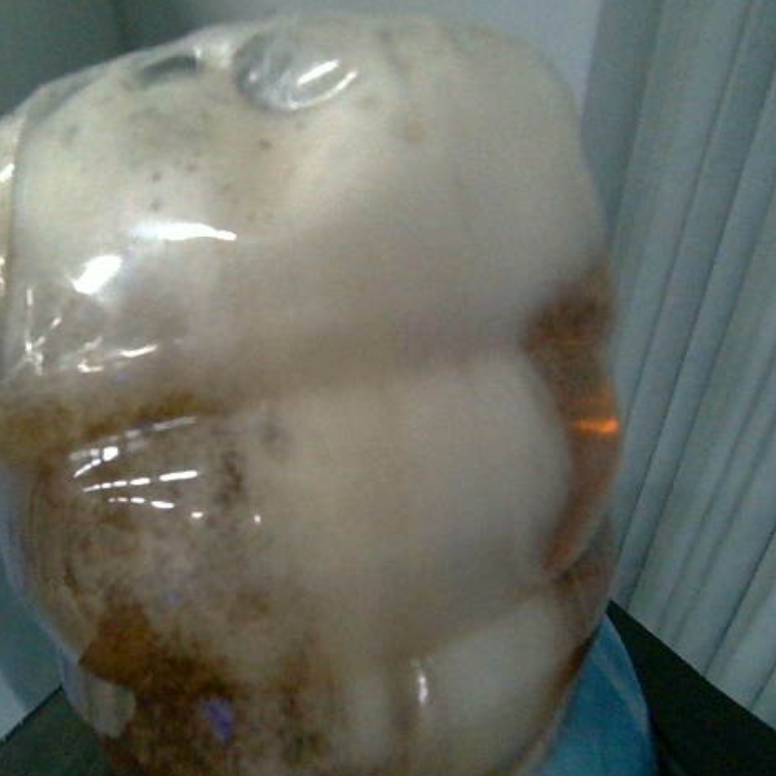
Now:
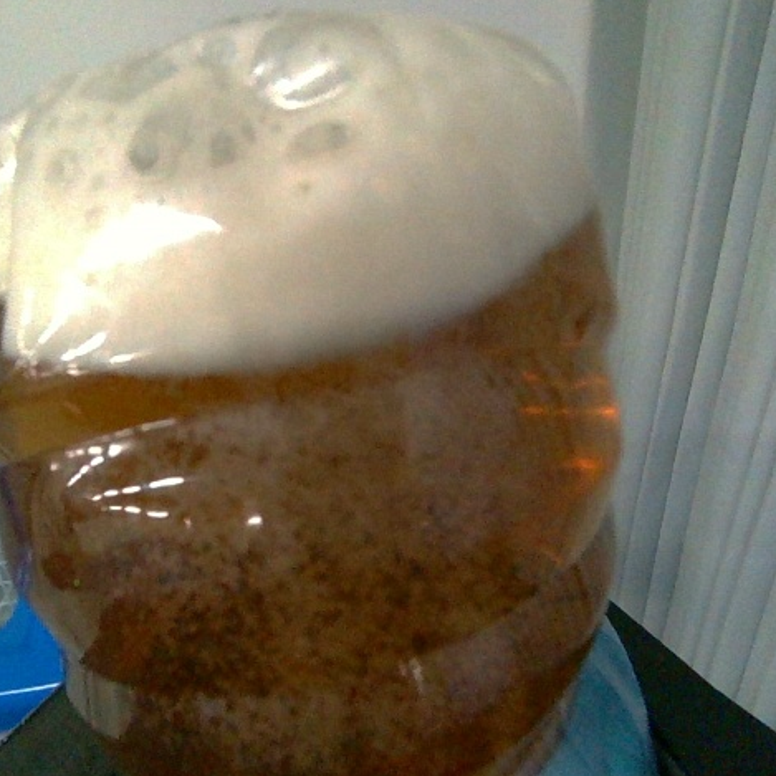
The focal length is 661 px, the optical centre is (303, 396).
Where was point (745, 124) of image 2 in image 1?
[745, 119]
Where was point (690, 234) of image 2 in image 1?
[678, 229]
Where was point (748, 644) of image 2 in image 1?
[699, 638]
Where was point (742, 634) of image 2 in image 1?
[694, 628]
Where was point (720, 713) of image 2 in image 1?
on the gripper
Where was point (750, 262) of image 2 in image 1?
[737, 264]
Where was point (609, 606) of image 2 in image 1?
on the gripper
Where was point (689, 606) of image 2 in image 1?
[644, 596]
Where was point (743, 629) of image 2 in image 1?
[696, 624]
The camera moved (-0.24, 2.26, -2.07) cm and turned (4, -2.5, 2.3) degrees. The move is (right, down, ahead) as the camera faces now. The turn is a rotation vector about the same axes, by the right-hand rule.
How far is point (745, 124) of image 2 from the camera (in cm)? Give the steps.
In image 1: (745, 119)
Lens distortion: small
Without the rotation = (745, 119) rotated by (-4, 2.5, -2.3) degrees = (764, 147)
Shift in y = 147 - 124 = 23 px
Pixels from centre = 147 - 396 = -249 px
Depth = (focal length * move down - pixels from centre * move ahead) / shift = (661 * 2.26 - (-249) * (-2.07)) / 23 = (1493.86 - 515.43) / 23 = 978.43 / 23 = 42.5 cm
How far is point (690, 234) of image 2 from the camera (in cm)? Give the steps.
In image 1: (678, 229)
Lens distortion: small
Without the rotation = (678, 229) rotated by (-4, 2.5, -2.3) degrees = (704, 258)
Shift in y = 258 - 234 = 24 px
Pixels from centre = 258 - 396 = -138 px
Depth = (focal length * move down - pixels from centre * move ahead) / shift = (661 * 2.26 - (-138) * (-2.07)) / 24 = (1493.86 - 285.66) / 24 = 1208.2 / 24 = 50.3 cm
